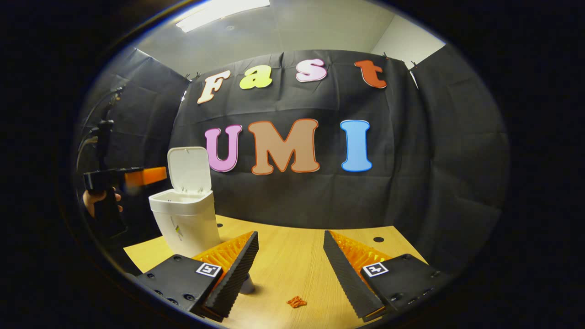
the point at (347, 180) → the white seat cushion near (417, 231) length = not found
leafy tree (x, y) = not visible
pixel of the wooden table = (293, 260)
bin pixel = (187, 223)
